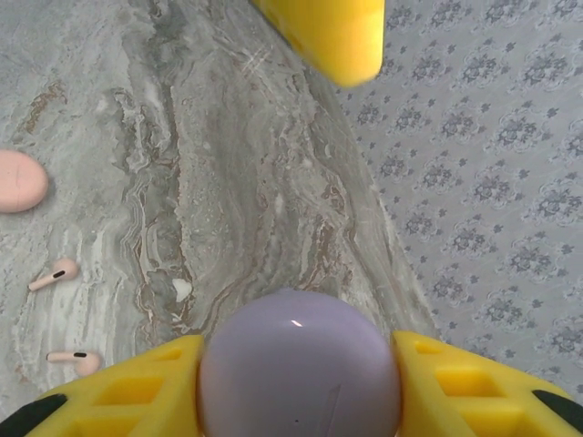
- lens-to-lilac case located at column 301, row 365 distance: 75 millimeters
- the spot at pixel column 188, row 56 depth (from camera): 471 millimeters
- closest to lens, the table located at column 229, row 137 or the pink case located at column 19, row 181: The pink case
- measured distance the table located at column 229, row 137 to the pink case located at column 19, row 181: 241 millimeters
- farthest of the spot at pixel column 397, row 142 and the spot at pixel column 282, row 261: The spot at pixel column 397, row 142
- the spot at pixel column 152, row 66 observed depth: 422 millimeters
- foreground pick, the spot at pixel column 25, row 224 vs the spot at pixel column 271, row 115: The spot at pixel column 25, row 224
